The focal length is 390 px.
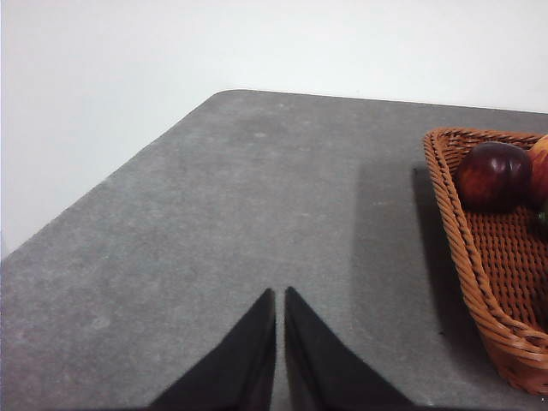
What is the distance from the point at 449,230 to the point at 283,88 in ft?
1.700

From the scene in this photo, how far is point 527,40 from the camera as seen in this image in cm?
62.2

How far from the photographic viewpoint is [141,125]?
0.802m

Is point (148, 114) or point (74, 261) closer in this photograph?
point (74, 261)

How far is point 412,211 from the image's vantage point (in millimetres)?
382

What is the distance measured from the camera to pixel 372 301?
27.9 cm

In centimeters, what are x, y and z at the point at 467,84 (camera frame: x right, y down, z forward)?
(32.0, -20.8, 66.7)

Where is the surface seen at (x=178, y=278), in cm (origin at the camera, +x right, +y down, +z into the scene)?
(-7.7, 5.5, 29.5)

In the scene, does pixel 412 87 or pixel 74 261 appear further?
pixel 412 87

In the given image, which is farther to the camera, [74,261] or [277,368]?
[74,261]

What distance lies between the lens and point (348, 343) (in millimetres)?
248

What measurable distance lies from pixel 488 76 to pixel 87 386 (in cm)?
70.9

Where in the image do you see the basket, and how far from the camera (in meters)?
[480, 290], 0.213 meters

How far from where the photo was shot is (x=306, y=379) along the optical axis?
3.25 inches

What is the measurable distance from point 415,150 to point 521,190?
182mm

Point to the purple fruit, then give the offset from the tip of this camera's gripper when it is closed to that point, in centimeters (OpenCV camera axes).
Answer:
(494, 176), offset (18.3, -5.5, 21.3)

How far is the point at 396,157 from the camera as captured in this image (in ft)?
1.606

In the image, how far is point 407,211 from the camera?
38.2 centimetres

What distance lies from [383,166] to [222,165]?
19.2 cm
